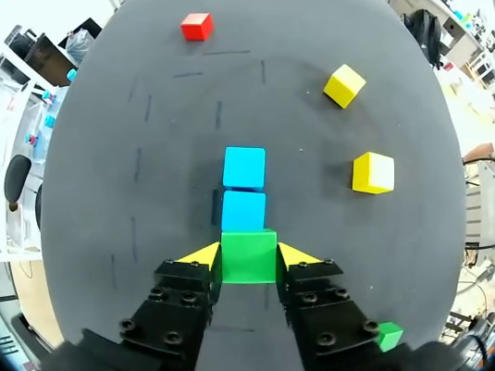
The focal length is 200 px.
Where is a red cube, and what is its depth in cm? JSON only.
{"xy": [197, 26], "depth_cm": 18.8}
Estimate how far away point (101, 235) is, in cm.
16.2
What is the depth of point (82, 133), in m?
0.19
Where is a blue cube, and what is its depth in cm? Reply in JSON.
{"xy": [242, 216], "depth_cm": 13.7}
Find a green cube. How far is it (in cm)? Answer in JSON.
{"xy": [249, 253], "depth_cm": 10.1}
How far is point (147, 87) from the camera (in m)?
0.20
